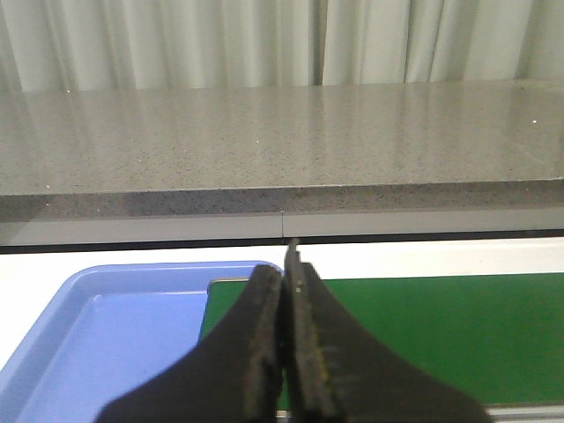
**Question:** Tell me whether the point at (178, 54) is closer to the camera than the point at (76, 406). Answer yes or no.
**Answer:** No.

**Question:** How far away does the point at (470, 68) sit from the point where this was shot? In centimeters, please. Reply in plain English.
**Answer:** Estimated at 118.1 cm.

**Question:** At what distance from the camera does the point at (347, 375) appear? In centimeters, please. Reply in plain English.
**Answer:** That's 6.7 cm.

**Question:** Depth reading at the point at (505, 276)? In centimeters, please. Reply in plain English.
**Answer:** About 44.0 cm.

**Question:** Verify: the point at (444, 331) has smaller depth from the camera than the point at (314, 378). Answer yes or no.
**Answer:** No.

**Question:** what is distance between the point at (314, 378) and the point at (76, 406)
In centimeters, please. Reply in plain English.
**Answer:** Just about 41.0 cm.

